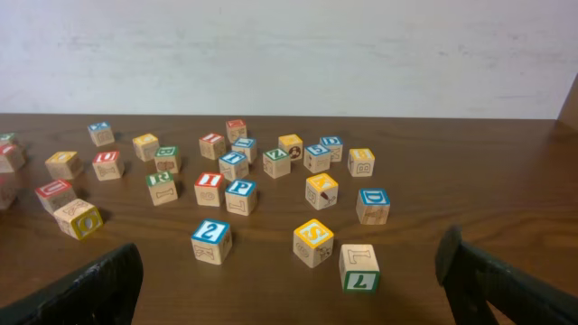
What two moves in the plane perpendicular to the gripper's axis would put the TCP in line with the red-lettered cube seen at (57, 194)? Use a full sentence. Aligning the claw with the red-lettered cube seen at (57, 194) in the gripper's frame takes 27.0 cm left and 10.6 cm down.
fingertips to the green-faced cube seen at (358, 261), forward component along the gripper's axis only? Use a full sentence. The forward distance from the fingertips along the tool axis to the green-faced cube seen at (358, 261) is 12.7 cm.
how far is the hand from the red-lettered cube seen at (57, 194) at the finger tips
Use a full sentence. Measured from the fingertips, the red-lettered cube seen at (57, 194) is 36.4 cm away.
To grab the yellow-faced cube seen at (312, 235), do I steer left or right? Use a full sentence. Measured against the claw, the yellow-faced cube seen at (312, 235) lies right.
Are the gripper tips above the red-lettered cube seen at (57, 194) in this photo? No.
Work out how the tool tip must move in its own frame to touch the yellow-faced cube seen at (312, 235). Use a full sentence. The TCP reaches the yellow-faced cube seen at (312, 235) after a tool-frame translation of 2.4 cm right, 11.0 cm down and 15.5 cm forward.
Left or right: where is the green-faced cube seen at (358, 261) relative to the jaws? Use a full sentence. From the hand's current position, the green-faced cube seen at (358, 261) is to the right.
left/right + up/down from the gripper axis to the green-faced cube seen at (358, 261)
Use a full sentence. In gripper coordinates, pointing the fingers straight at the green-faced cube seen at (358, 261) calls for a shift of 6.3 cm right and 11.7 cm down.
